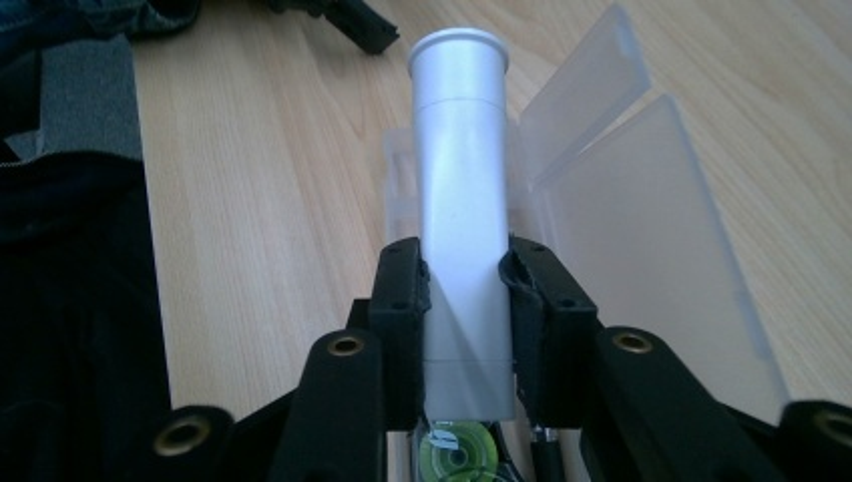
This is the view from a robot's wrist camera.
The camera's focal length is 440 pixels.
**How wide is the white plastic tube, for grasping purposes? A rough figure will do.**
Around 2 cm, I'd say.

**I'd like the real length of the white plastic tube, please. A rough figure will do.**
Somewhere around 9 cm.

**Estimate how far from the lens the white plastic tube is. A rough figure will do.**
Roughly 11 cm from the viewpoint.

